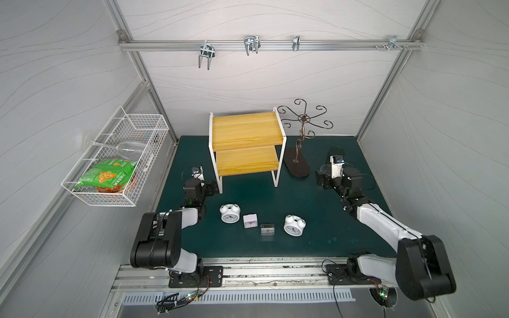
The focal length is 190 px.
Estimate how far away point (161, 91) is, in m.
1.002
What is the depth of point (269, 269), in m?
0.768
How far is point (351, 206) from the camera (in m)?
0.644
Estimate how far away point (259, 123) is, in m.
0.828
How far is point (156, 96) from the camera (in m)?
1.003
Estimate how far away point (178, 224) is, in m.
0.482
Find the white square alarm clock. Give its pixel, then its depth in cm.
(250, 220), 84.2 cm
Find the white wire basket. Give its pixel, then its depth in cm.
(118, 164), 59.0 cm
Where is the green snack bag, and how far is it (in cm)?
(107, 172), 55.5 cm
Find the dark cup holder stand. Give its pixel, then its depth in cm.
(298, 162), 109.6 cm
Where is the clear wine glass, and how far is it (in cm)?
(132, 150), 65.9 cm
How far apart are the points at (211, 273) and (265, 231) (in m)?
0.263
